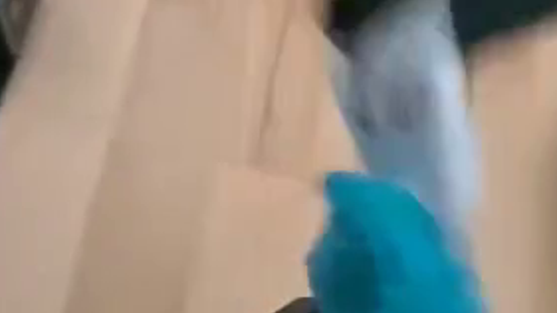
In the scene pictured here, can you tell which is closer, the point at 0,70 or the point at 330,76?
the point at 0,70

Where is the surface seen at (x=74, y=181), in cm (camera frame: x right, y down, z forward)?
(-8.6, 1.2, 30.6)

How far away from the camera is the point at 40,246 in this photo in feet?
0.963

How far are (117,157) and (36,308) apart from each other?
7.3cm

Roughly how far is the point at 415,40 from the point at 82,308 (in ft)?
0.789

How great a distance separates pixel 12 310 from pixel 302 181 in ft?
0.451

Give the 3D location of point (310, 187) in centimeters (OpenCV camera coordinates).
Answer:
(1.7, 1.6, 33.3)

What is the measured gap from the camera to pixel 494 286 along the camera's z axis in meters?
0.342

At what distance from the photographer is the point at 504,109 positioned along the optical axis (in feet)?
1.258

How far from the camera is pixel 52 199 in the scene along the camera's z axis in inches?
11.87

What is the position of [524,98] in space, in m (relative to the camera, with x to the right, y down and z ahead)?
(0.155, -0.038, 0.391)

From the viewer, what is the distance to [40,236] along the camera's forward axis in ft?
0.967

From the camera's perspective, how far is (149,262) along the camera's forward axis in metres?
0.302

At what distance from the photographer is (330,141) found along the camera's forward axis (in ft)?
1.131

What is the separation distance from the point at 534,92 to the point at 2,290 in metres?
0.309

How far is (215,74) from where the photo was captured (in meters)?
0.341

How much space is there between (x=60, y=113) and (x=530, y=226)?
0.254 meters

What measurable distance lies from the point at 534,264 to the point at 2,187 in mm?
271

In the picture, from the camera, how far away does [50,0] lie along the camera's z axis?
0.331 meters
